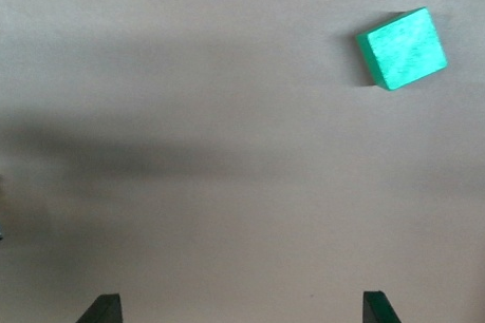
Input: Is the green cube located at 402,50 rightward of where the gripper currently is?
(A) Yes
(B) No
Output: (A) Yes
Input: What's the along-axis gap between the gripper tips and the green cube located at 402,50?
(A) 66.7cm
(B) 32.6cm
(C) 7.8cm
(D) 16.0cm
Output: (D) 16.0cm
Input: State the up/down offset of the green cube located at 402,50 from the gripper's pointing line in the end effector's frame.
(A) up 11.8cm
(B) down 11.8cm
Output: (A) up 11.8cm
